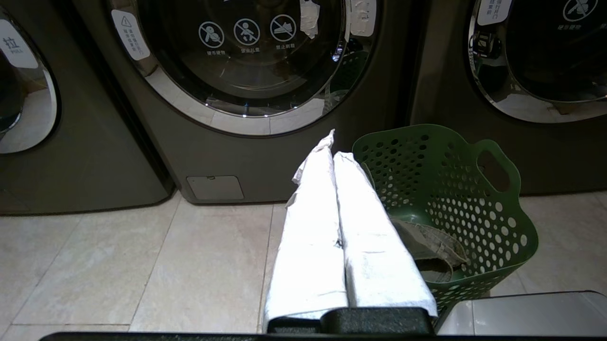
pixel (333, 45) z-depth: 0.66 m
depth at pixel (102, 179): 0.94 m
range pixel (23, 60) to pixel (114, 311): 0.64 m
pixel (417, 153) camera distance: 0.81 m
camera depth of pixel (114, 311): 0.81 m
